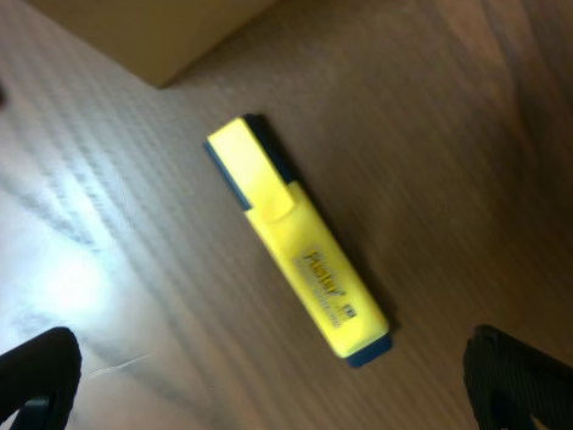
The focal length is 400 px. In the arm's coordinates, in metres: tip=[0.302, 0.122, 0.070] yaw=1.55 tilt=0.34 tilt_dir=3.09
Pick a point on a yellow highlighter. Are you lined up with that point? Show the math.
Yellow highlighter: pixel (281, 215)
Going straight down, the gripper lands at: (267, 275)
Error right in the image ≈ 0.006 m
Error up in the image ≈ 0.028 m
Image right, in the arm's axes = (cos(yaw), sin(yaw)) = (cos(1.55), sin(1.55)) = (0.021, 1.000)
Image up, in the arm's axes = (-sin(yaw), cos(yaw)) = (-1.000, 0.021)
Move = error right × image right + error up × image up = 0.006 × (0.021, 1.000) + 0.028 × (-1.000, 0.021) = (-0.028, 0.007) m
Goal = tip + move = (0.302, 0.122) + (-0.028, 0.007) = (0.274, 0.129) m
Length of the move = √((-0.028)² + 0.007²) = 0.029 m
Lined up (within 0.02 m)? 0.029 ≥ 0.02, so no
